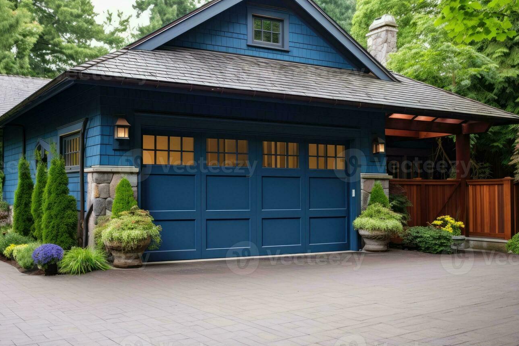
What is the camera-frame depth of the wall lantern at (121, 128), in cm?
858.6
